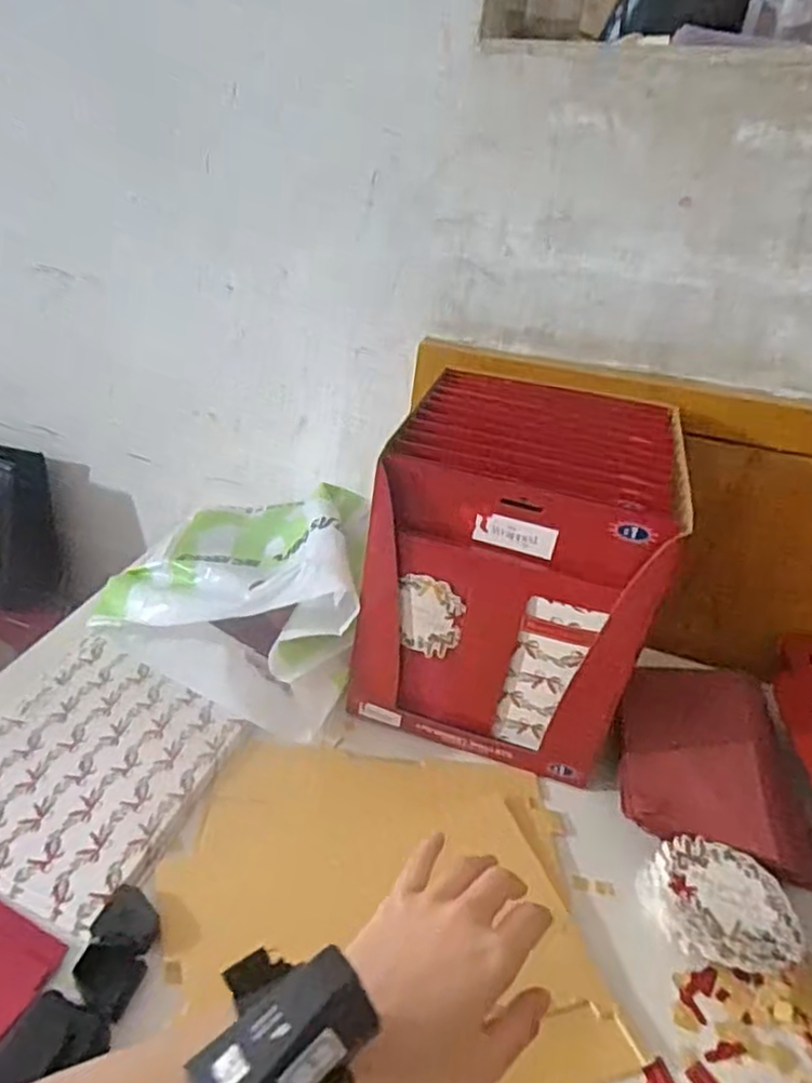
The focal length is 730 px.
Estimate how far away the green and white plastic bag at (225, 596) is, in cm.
69.6
